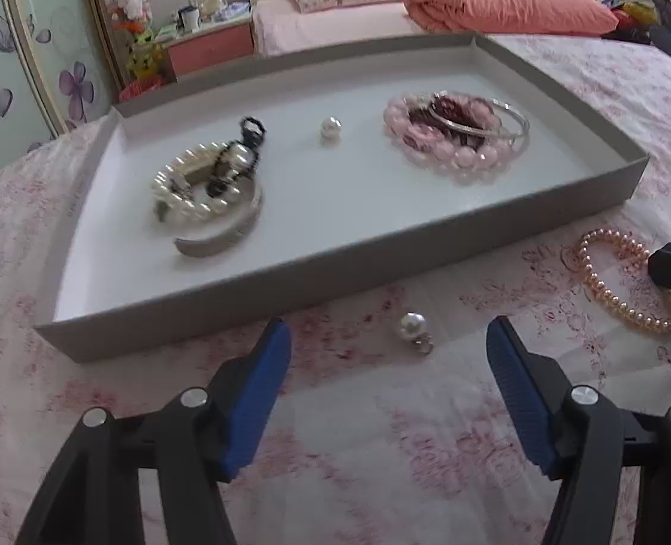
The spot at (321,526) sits 11 cm from the camera.
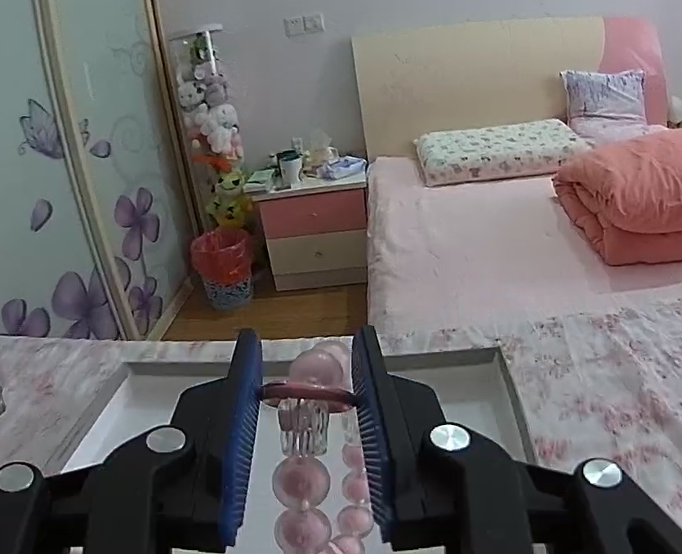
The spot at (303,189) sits 200 cm from the camera.
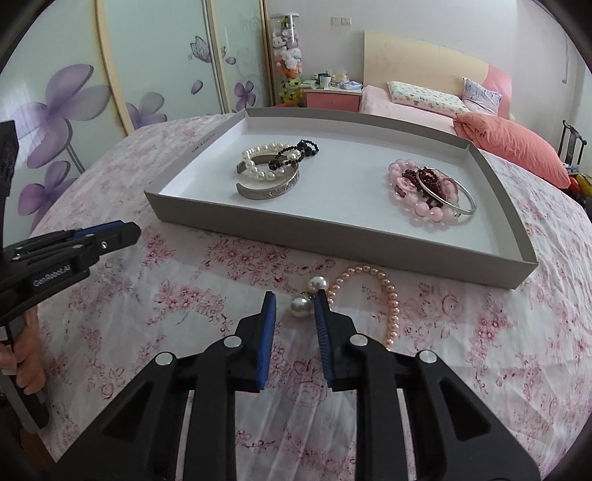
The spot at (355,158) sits 23 cm from the camera.
